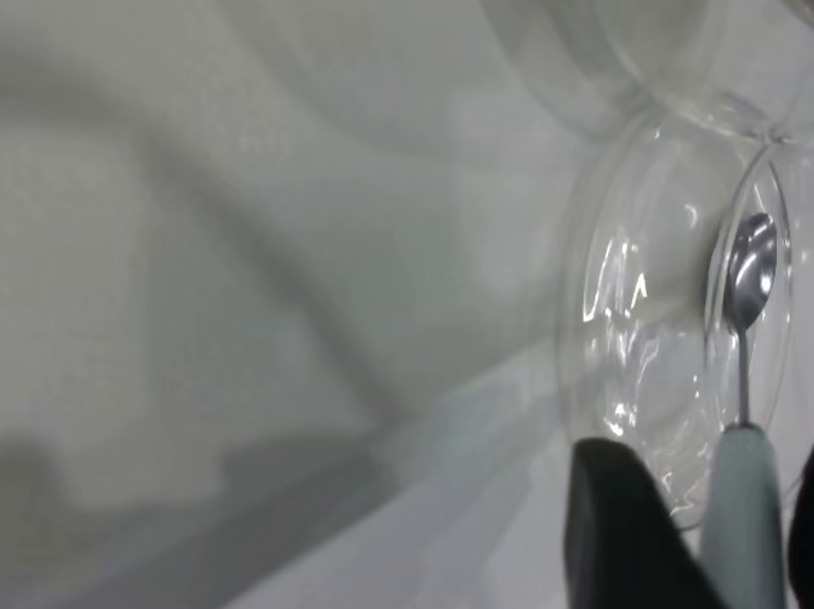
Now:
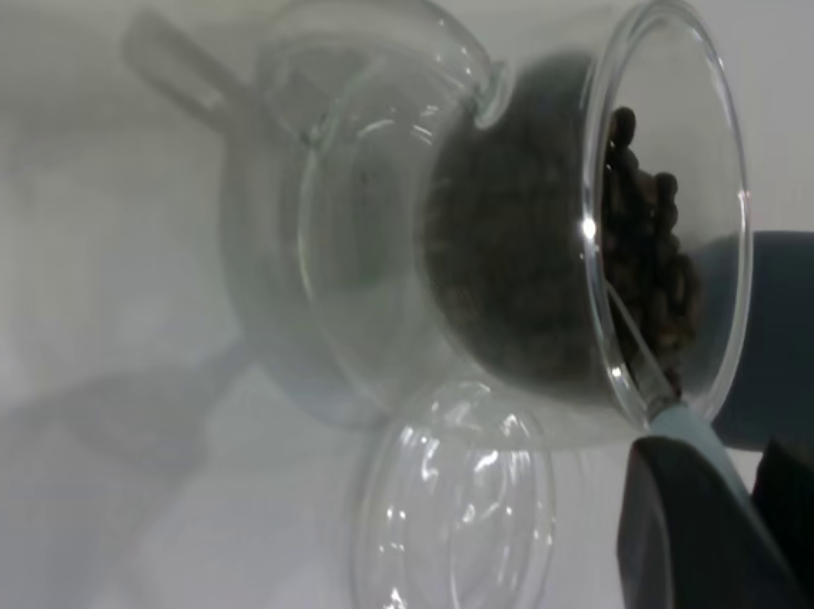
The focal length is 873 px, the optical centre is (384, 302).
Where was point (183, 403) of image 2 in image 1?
[368, 59]
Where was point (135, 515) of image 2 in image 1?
[310, 208]
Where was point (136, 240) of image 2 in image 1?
out of view
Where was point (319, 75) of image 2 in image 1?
out of view
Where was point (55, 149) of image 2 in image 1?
out of view
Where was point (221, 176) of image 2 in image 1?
out of view
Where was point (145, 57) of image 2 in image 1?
out of view
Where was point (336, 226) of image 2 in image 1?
out of view
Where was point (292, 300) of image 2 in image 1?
out of view
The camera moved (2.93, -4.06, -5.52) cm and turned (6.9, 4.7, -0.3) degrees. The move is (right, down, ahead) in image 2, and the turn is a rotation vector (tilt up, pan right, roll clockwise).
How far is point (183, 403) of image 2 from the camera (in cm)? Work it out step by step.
Same point in image 1: (368, 59)
Lens distortion: small
Without the rotation = (368, 59) rotated by (-6.9, -4.7, 0.3) degrees = (298, 168)
Shift in y = 168 - 403 = -235 px
Pixels from centre = 168 - 302 = -134 px
Depth = (focal length * move down - pixels from centre * move ahead) / shift = (873 * (-4.06) - (-134) * (-5.52)) / (-235) = (-3544.38 - 739.68) / (-235) = -4284.06 / (-235) = 18.2 cm
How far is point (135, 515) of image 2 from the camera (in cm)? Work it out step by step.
Same point in image 1: (310, 208)
Lens distortion: small
Without the rotation = (310, 208) rotated by (-6.9, -4.7, 0.3) degrees = (238, 313)
Shift in y = 313 - 515 = -202 px
Pixels from centre = 313 - 302 = 11 px
Depth = (focal length * move down - pixels from centre * move ahead) / shift = (873 * (-4.06) - 11 * (-5.52)) / (-202) = (-3544.38 - (-60.72)) / (-202) = -3483.66 / (-202) = 17.2 cm
